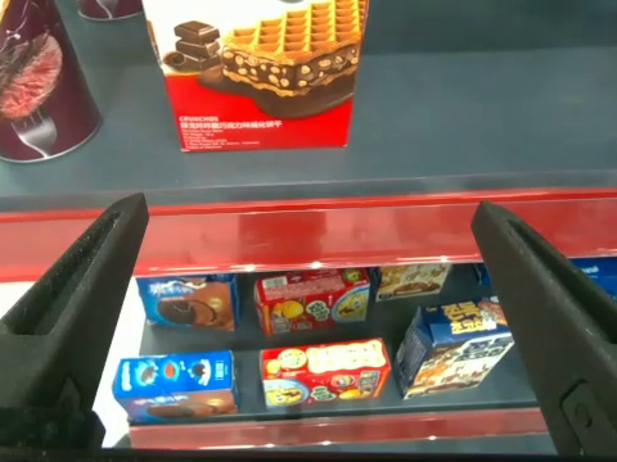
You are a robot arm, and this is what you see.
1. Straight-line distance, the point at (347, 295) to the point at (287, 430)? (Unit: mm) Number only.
186
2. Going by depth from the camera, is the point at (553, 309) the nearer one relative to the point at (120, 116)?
yes
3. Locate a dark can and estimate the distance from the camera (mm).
(12, 77), 201 mm
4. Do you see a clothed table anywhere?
no
